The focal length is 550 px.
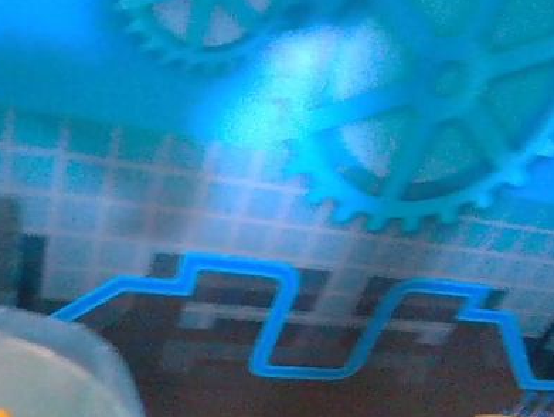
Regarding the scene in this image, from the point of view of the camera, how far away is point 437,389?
68.4 cm

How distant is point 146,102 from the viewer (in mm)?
398

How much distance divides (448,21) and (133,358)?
404 mm

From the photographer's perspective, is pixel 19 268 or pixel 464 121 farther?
pixel 464 121

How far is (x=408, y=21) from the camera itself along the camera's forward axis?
41.8 centimetres

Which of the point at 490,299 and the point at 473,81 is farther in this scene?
the point at 490,299

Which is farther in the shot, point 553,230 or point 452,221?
point 553,230

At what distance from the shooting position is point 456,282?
1.926 ft

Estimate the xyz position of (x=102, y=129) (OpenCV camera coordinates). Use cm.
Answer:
(-12.8, -5.8, 39.9)

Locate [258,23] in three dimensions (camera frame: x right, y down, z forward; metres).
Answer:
(-0.013, -0.128, 0.389)

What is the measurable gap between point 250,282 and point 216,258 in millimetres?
46

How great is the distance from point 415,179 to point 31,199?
1.059 feet

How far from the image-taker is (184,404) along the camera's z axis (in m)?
0.585

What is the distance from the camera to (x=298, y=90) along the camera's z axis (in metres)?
0.424

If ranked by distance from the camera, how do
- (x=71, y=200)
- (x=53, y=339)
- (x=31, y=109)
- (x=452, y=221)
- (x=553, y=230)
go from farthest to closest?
1. (x=553, y=230)
2. (x=452, y=221)
3. (x=71, y=200)
4. (x=31, y=109)
5. (x=53, y=339)

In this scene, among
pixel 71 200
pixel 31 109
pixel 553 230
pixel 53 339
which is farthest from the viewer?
pixel 553 230

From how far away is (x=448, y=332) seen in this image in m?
0.628

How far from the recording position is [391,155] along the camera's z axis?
479 millimetres

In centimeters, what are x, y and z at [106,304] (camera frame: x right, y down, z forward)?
(-15.4, 8.7, 48.5)

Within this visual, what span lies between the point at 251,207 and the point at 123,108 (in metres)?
0.137

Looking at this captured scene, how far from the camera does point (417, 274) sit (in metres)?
0.565

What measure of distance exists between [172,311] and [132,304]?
39mm

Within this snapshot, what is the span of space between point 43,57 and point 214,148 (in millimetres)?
139
